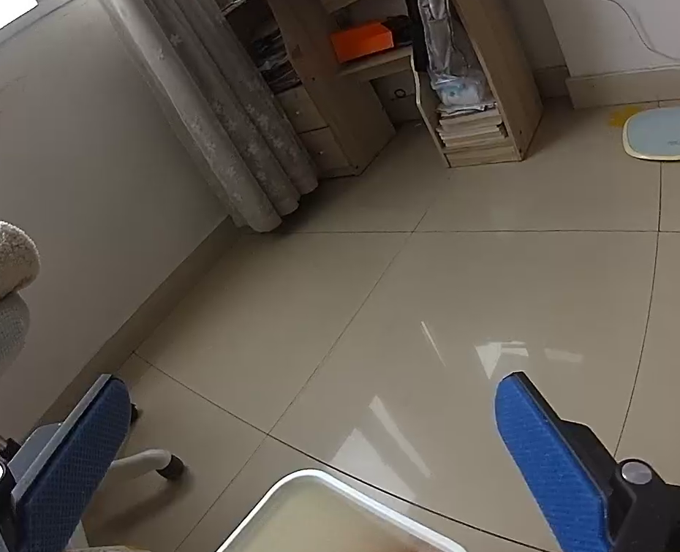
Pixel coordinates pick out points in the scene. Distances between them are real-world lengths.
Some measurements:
point-to-point distance pixel (24,425)–pixel (183,322): 0.654 metres
pixel (387,283) depth value: 1.024 metres
pixel (529,142) observed depth: 1.133 metres
